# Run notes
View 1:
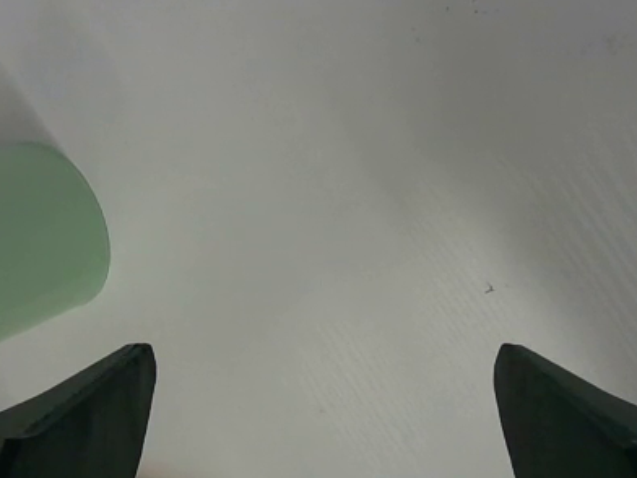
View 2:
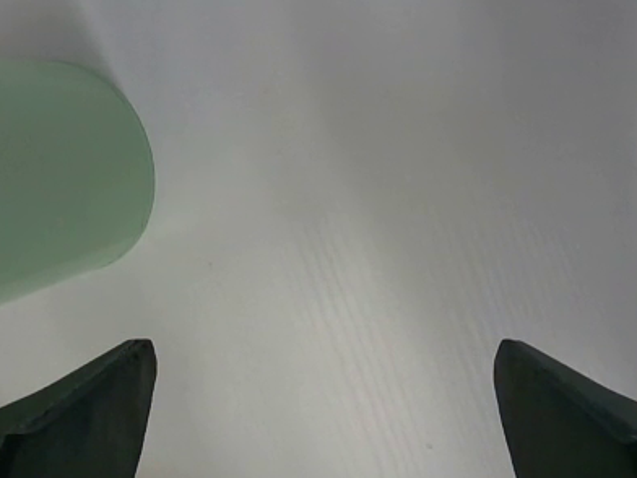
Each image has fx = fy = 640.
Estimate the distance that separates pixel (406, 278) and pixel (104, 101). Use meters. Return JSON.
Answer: {"result_m": 0.16}
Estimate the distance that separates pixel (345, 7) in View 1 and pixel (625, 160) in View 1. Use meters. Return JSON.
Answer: {"result_m": 0.12}
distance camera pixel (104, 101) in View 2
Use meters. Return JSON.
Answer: {"result_m": 0.29}
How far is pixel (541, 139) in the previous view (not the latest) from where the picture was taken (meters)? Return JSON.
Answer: {"result_m": 0.24}
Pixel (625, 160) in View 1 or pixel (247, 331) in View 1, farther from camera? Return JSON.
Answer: {"result": "pixel (247, 331) in View 1"}
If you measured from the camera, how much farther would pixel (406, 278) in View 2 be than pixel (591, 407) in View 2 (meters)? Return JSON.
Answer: {"result_m": 0.18}
